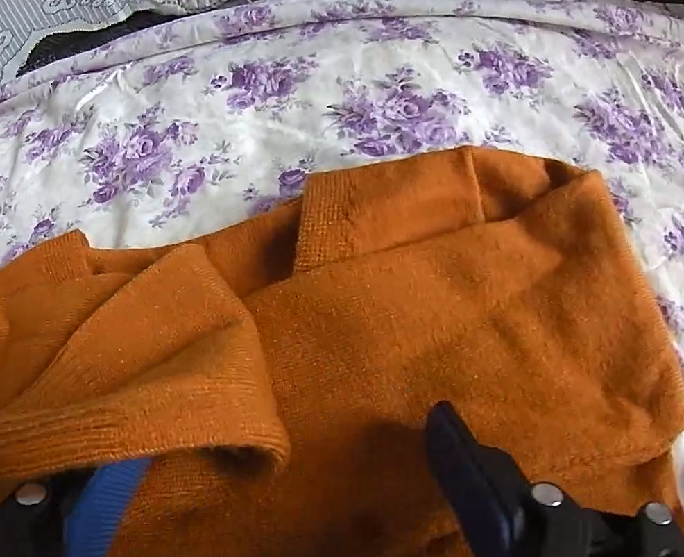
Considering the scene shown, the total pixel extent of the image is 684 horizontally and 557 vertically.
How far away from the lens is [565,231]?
155 mm

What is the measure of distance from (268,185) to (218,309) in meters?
0.10

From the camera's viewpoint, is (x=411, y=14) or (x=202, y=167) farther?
(x=411, y=14)

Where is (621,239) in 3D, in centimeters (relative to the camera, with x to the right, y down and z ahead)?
(11.4, -1.7, 14.6)

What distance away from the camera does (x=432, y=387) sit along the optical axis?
131mm

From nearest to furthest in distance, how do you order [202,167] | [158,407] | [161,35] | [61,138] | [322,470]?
1. [158,407]
2. [322,470]
3. [202,167]
4. [61,138]
5. [161,35]

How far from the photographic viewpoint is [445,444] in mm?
96

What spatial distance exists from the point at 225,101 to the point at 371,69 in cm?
9.3

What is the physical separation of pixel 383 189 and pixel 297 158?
7.0cm

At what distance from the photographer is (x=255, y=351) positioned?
5.02 inches

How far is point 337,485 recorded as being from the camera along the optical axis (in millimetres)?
114

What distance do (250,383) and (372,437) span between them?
41 millimetres

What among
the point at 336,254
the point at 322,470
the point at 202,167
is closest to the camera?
the point at 322,470

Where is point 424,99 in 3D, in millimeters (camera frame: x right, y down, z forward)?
(50, -105, 233)

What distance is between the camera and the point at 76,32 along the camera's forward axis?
13.87 inches

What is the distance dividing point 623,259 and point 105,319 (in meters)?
0.19

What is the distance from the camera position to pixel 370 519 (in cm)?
10.8

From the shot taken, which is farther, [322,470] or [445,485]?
[322,470]

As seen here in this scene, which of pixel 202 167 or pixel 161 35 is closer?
pixel 202 167

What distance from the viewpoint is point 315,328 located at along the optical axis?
0.14m

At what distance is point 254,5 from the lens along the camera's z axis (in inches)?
10.94

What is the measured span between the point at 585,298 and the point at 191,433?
0.14 m

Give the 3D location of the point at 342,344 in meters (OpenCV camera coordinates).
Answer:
(0.000, 0.022, 0.141)
